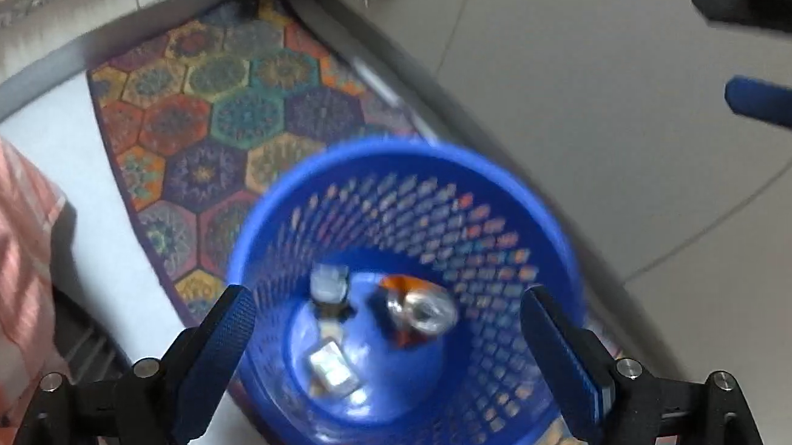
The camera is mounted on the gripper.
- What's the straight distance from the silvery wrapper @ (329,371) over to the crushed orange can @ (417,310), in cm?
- around 12.3cm
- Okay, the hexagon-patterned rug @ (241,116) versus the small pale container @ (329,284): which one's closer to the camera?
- the small pale container
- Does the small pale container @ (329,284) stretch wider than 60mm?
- no
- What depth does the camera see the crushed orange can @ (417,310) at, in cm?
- around 39.9cm
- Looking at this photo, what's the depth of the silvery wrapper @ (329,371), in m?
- around 0.386m
